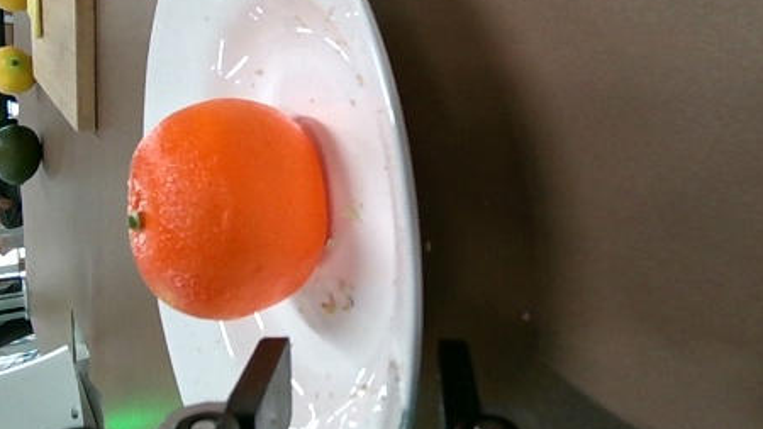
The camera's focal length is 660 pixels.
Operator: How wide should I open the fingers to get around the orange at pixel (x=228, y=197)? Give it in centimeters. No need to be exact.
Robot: 6 cm
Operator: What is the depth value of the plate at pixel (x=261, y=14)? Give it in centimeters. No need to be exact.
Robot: 24 cm
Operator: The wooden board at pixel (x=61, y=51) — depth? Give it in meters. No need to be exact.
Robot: 0.64 m
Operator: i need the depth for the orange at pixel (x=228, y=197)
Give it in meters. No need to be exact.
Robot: 0.20 m
